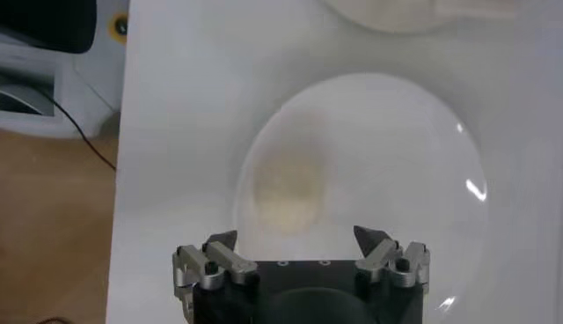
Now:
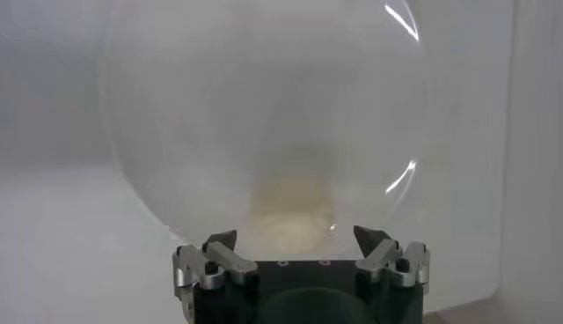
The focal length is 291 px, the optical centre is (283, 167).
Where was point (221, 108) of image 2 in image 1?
[313, 213]
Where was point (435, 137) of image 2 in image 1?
[489, 244]
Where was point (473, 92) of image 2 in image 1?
[528, 205]
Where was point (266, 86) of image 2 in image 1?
[349, 197]
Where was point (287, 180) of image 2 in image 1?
hidden
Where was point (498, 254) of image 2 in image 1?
out of view
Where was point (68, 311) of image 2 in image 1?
out of view
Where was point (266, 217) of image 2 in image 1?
hidden
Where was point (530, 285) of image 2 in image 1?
out of view
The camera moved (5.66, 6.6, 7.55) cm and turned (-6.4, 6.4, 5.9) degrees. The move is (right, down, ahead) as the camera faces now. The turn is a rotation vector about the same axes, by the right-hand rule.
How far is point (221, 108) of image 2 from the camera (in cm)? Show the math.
Same point in image 1: (313, 213)
Lens distortion: small
Corrected for the turn = (313, 213) rotated by (6.4, -6.4, -5.9) degrees = (283, 178)
Parallax in y = 178 - 108 = 70 px
Pixels from centre = 178 - 167 = 11 px
Depth = (focal length * move down - pixels from centre * move ahead) / parallax = (291 * 6.6 - 11 * 7.55) / 70 = (1920.6 - 83.05) / 70 = 1837.55 / 70 = 26.3 cm
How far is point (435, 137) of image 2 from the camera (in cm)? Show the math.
Same point in image 1: (489, 244)
Lens distortion: small
Corrected for the turn = (489, 244) rotated by (6.4, -6.4, -5.9) degrees = (445, 188)
Parallax in y = 188 - 137 = 51 px
Pixels from centre = 188 - 167 = 21 px
Depth = (focal length * move down - pixels from centre * move ahead) / parallax = (291 * 6.6 - 21 * 7.55) / 51 = (1920.6 - 158.55) / 51 = 1762.05 / 51 = 34.5 cm
